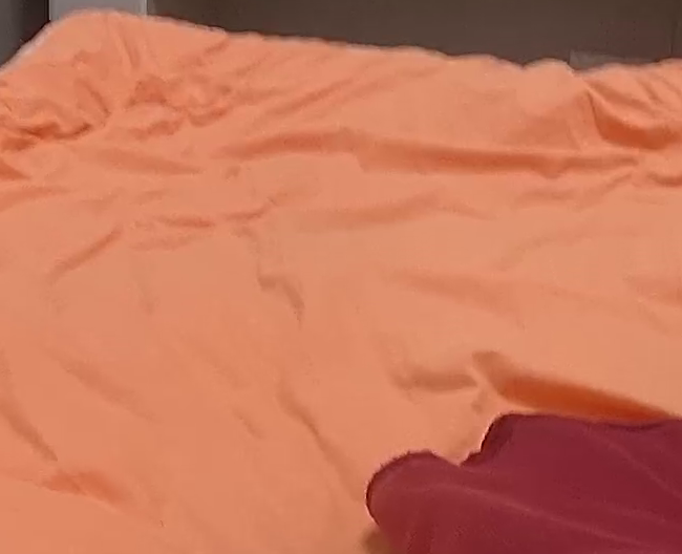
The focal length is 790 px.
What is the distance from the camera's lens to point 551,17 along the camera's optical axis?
5.755ft

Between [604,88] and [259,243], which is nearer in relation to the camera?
[259,243]

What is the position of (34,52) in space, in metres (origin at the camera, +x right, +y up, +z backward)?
(-0.477, 0.347, -1.103)

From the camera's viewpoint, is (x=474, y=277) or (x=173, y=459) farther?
(x=474, y=277)

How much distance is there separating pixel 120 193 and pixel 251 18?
1265 millimetres

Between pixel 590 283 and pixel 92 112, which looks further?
pixel 92 112

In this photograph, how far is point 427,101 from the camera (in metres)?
0.955

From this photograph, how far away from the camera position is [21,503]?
1.071 feet

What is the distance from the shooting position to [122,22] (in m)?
1.220

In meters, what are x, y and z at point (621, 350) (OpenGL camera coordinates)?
(0.167, -0.043, -0.449)

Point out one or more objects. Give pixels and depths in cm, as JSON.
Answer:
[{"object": "orange bed cover", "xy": [184, 319], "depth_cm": 50.5}]

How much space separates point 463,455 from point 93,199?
1.690 feet

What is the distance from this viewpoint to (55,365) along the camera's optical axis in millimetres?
441

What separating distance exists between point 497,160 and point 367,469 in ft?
1.723

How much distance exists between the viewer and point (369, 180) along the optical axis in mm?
796

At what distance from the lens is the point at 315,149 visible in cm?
91.2

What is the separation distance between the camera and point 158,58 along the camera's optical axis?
3.825 feet

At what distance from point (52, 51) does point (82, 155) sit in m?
0.317
